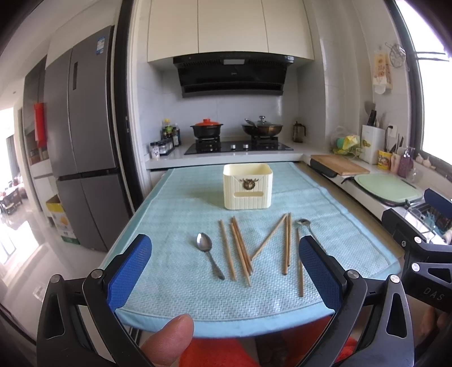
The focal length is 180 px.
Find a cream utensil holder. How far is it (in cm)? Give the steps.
Position in the image: (247, 182)
Edge pixels: (223, 187), (272, 185)
Size in the image = √((272 − 223)² + (187 − 185)²) = 49 px
Actual size ≈ 16.0 cm
Distance = focal length × actual size ÷ size in the image = 180 × 16.0 ÷ 49 = 58.8 cm
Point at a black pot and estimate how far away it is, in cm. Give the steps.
Position in the image: (203, 131)
Edge pixels: (193, 132), (220, 130)
Size in the image = √((220 − 193)² + (132 − 130)²) = 27 px
Actual size ≈ 19.8 cm
Distance = focal length × actual size ÷ size in the image = 180 × 19.8 ÷ 27 = 132.0 cm
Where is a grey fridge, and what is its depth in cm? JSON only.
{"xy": [99, 185], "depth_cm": 104.1}
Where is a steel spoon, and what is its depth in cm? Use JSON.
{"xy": [203, 240], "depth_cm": 43.2}
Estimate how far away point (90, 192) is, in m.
1.064
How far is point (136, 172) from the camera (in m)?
1.009
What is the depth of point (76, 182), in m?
1.030
